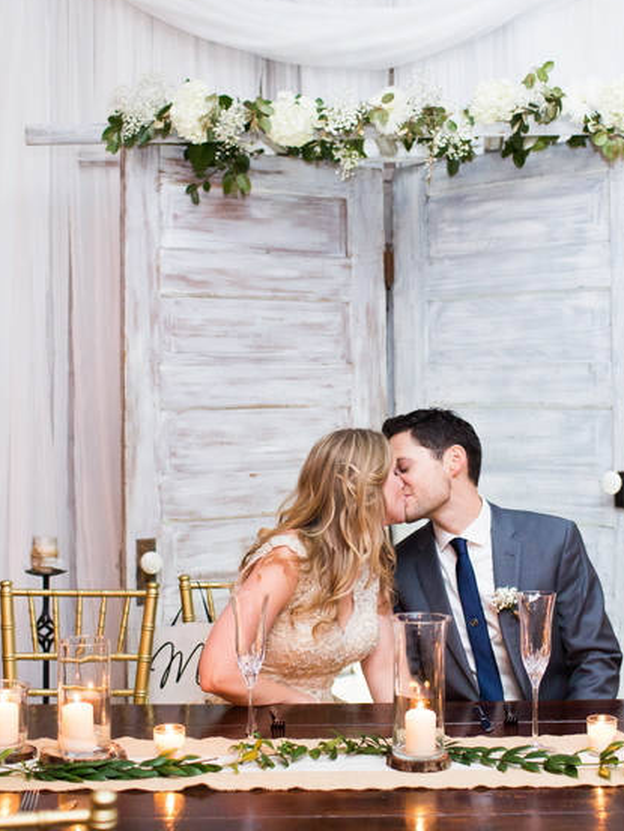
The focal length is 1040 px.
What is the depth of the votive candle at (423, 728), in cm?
163.2
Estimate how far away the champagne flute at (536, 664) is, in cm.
172.5
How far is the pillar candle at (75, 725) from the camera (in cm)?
164.6
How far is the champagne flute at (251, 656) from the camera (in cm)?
171.4
